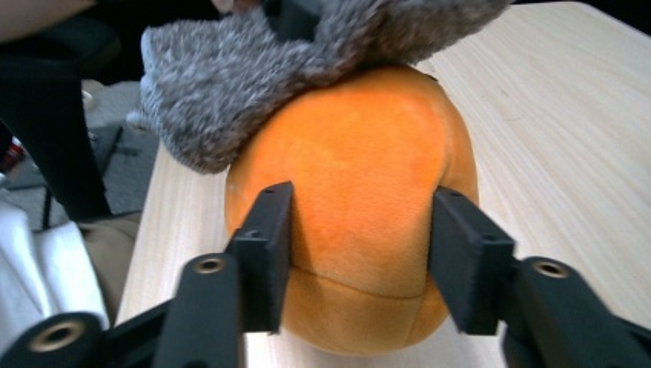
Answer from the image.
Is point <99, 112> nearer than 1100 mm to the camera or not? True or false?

False.

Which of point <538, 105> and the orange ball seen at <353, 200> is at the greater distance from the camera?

Point <538, 105>.

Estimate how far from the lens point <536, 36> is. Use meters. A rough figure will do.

0.44 m.

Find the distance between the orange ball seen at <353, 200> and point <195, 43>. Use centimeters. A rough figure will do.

10 cm.

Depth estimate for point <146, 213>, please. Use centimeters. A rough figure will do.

24 cm.

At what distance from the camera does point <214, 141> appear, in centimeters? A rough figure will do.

13 cm.

